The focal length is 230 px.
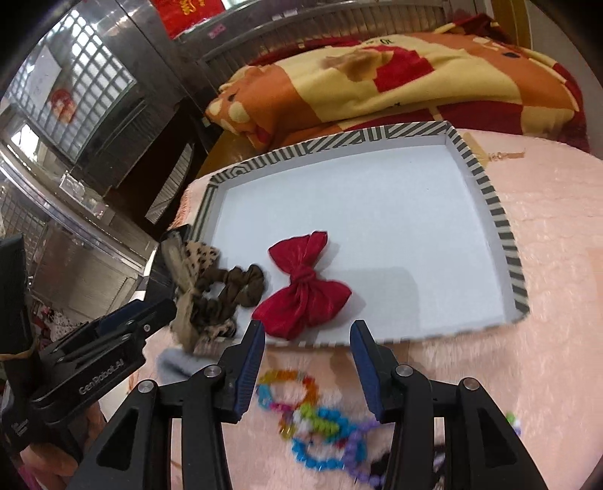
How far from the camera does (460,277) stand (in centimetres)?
16.4

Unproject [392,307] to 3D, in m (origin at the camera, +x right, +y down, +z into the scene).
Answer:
(0.072, 0.033, 0.178)

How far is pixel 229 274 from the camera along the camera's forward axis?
0.757 ft

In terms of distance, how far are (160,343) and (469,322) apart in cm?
34.3

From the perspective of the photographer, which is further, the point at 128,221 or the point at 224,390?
the point at 128,221

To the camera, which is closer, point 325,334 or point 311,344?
point 311,344

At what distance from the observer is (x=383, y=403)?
6.4 cm

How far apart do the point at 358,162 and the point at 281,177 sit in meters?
0.10

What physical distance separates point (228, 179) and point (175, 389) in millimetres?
301

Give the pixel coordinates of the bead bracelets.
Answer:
[316,422]

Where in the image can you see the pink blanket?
(527, 377)

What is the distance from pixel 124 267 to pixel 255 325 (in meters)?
2.20

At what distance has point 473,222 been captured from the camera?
176 mm

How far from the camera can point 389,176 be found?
0.756ft

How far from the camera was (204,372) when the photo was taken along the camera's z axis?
2.86 inches

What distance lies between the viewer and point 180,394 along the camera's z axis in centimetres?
6.6

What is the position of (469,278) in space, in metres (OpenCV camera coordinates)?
(0.140, 0.010, 0.161)

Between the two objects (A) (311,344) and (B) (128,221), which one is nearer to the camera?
(A) (311,344)

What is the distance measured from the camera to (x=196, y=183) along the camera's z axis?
347 mm
